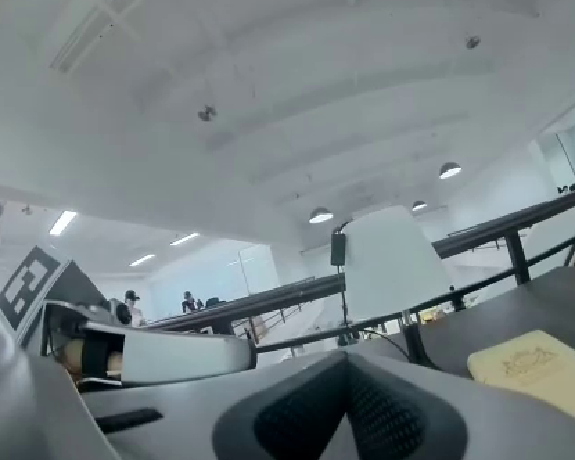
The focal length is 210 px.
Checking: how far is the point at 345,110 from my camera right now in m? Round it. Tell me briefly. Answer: The camera depth at the point at 345,110 is 3.3 metres.
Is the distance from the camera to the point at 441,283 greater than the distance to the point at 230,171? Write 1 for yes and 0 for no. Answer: 0
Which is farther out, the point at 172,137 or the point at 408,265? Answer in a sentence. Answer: Between the point at 172,137 and the point at 408,265, the greater distance from the camera belongs to the point at 172,137.
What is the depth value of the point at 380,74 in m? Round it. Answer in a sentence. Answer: The camera sees the point at 380,74 at a depth of 2.6 metres.
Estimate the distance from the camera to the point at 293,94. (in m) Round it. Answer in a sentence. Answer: The distance from the camera to the point at 293,94 comes out to 2.9 metres.
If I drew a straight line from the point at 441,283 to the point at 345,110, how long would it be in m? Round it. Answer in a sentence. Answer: Going straight from the point at 441,283 to the point at 345,110 covers 3.8 metres.
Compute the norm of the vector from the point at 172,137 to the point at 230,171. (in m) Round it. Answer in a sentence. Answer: A string stretched from the point at 172,137 to the point at 230,171 would measure 1.4 metres.
